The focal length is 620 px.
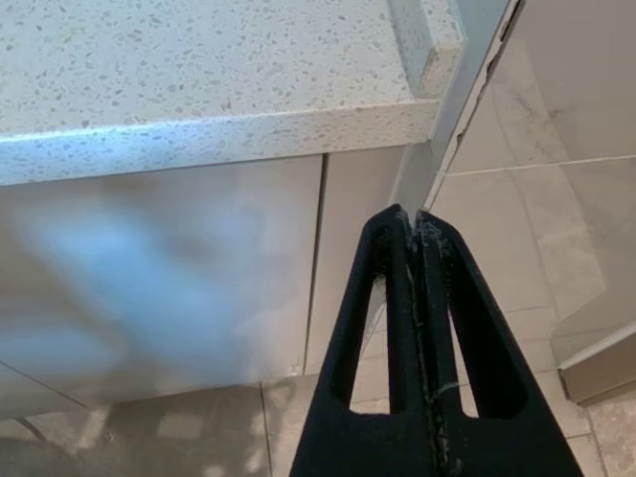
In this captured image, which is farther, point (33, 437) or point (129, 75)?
point (33, 437)

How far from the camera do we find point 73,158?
311mm

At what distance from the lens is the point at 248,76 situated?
1.029ft

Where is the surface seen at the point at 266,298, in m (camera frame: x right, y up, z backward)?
(-0.052, -0.062, -0.632)

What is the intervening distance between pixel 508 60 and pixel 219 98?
137 mm

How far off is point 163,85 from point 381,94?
0.108 meters

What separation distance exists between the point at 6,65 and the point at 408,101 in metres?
0.198

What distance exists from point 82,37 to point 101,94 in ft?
0.119

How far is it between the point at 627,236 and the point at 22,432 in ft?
3.106

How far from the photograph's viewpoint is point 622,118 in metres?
0.323

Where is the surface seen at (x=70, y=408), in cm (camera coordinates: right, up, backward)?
(-39.9, -27.5, -100.7)

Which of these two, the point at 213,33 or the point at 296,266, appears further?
the point at 296,266

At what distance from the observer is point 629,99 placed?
30.6cm

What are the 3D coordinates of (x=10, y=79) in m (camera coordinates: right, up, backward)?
(-0.148, 0.076, -0.307)

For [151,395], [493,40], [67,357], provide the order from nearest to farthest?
[493,40] → [67,357] → [151,395]

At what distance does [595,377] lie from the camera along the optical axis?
3.039ft

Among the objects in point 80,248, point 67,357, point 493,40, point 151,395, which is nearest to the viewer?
point 493,40

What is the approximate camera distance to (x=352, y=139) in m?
0.329

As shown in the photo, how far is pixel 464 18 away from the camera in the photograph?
27.7 cm

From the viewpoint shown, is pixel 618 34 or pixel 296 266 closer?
pixel 618 34

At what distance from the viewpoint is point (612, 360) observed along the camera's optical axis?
0.857 meters

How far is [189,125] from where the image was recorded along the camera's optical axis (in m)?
0.304

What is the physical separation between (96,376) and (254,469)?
0.312 m
